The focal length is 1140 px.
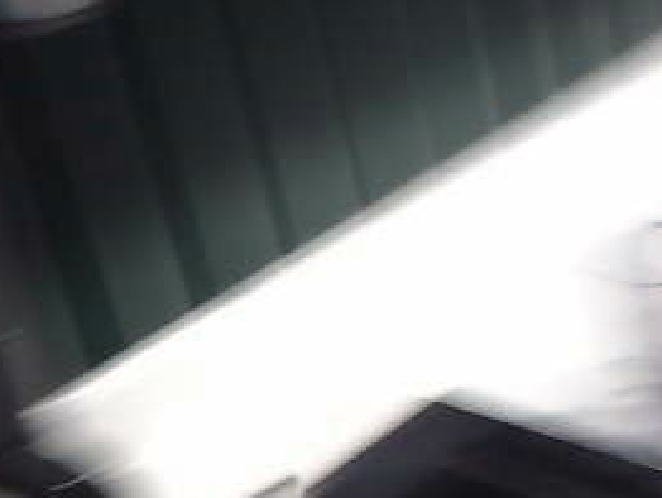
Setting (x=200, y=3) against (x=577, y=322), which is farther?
(x=577, y=322)

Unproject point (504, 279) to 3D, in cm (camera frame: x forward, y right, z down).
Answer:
(81.1, 12.1, 2.1)

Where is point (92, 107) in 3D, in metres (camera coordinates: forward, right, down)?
(0.628, -0.133, -0.079)

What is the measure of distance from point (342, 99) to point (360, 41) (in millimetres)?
42

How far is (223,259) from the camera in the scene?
70.9 centimetres

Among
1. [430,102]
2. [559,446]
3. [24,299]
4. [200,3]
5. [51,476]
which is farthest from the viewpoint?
[430,102]

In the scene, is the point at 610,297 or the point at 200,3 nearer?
the point at 200,3

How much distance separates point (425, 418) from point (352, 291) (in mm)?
148

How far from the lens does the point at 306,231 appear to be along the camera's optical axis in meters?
0.755

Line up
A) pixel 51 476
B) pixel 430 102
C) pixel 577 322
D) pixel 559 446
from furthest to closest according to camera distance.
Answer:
1. pixel 430 102
2. pixel 577 322
3. pixel 559 446
4. pixel 51 476

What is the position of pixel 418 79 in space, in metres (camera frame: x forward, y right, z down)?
(0.812, 0.062, -0.120)

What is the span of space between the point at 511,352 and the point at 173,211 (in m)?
0.226

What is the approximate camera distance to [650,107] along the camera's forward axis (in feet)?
3.250

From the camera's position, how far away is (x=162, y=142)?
0.664 meters

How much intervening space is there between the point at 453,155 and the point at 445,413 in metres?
0.257

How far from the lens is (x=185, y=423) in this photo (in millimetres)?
691

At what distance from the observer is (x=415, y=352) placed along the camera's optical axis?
73.8 cm

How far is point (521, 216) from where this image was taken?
35.13 inches

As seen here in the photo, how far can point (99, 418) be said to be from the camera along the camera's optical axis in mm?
647

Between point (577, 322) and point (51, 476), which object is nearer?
point (51, 476)

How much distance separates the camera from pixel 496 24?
86.3cm

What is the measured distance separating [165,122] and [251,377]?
0.172m

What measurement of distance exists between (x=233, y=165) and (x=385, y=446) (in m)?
0.196
